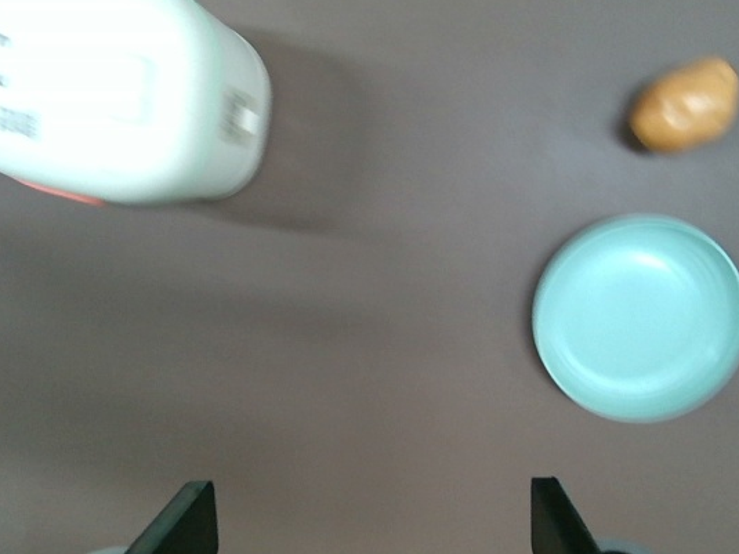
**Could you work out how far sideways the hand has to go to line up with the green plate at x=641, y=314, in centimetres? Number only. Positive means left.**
-23.1

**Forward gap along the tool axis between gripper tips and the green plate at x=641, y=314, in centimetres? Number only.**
36.5

